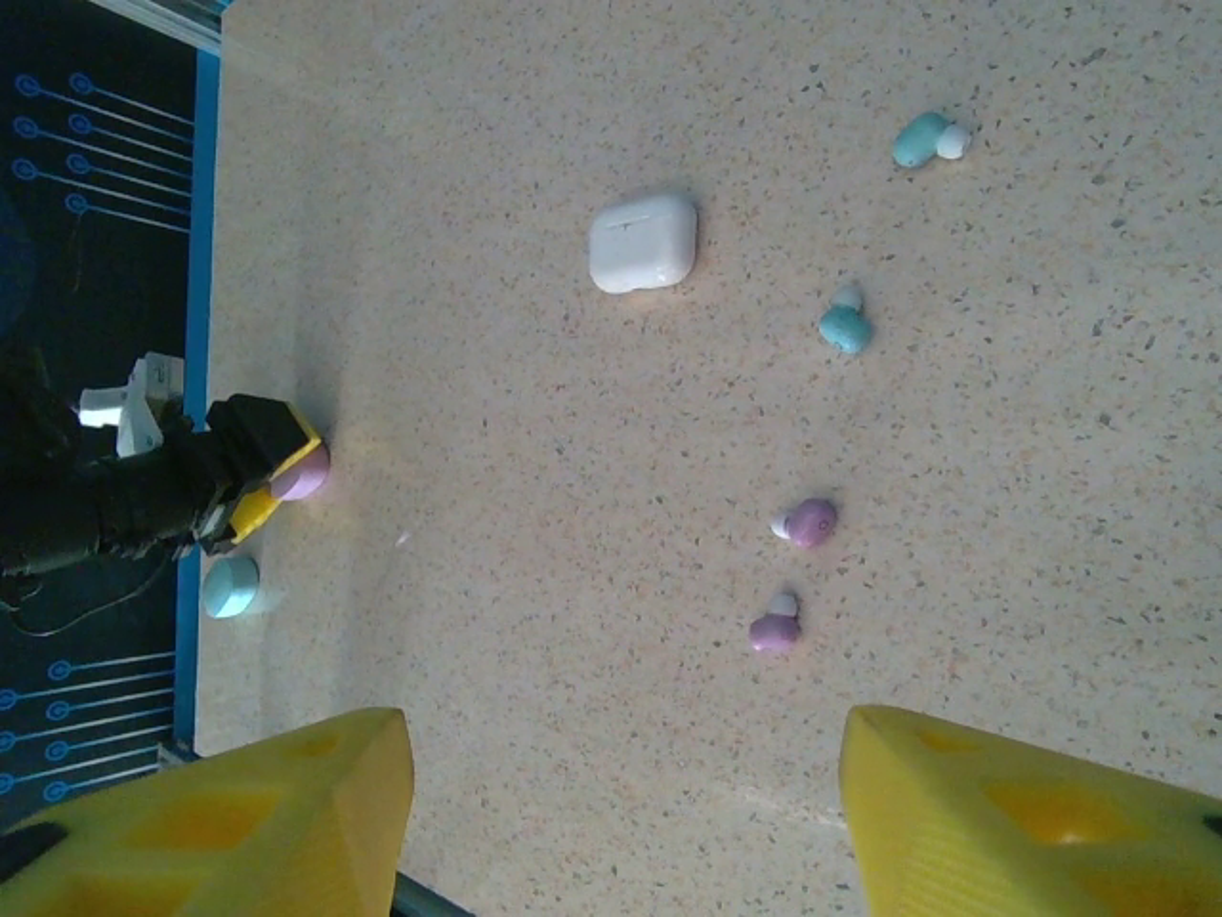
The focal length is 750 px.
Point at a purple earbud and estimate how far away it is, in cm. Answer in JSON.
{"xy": [810, 520], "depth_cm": 30.9}
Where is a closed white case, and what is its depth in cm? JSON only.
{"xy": [642, 243], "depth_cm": 35.7}
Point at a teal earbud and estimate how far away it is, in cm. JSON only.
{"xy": [928, 138], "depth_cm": 28.3}
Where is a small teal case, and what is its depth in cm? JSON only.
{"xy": [230, 585], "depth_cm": 61.0}
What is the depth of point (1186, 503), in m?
0.24
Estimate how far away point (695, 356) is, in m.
0.36
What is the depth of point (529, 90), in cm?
43.9
